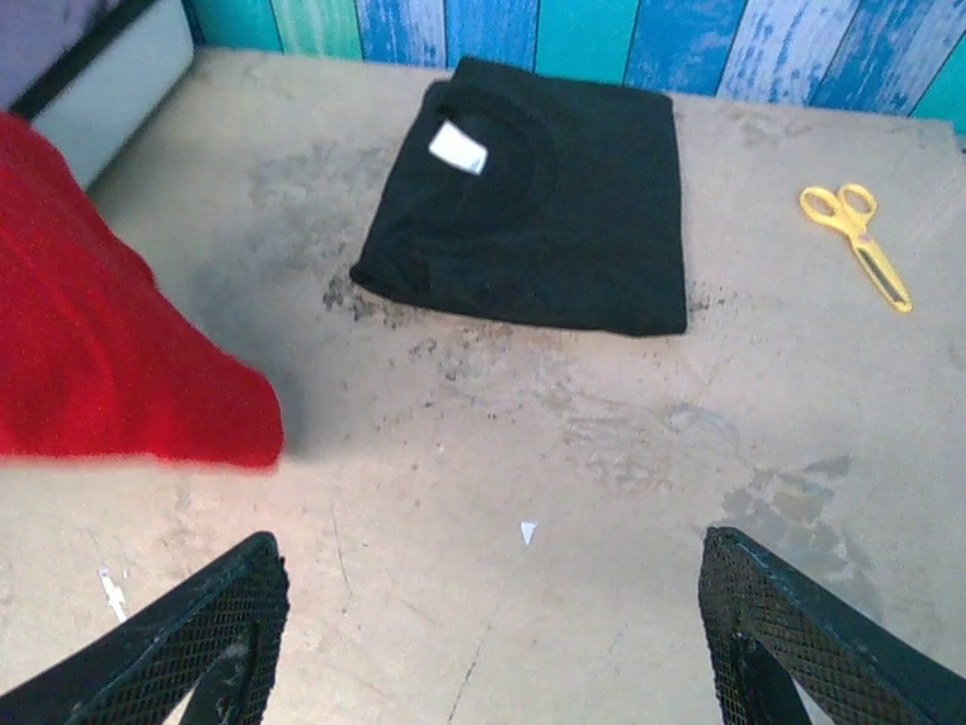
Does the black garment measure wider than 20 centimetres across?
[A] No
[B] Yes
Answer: B
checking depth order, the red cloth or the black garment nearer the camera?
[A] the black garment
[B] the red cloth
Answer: B
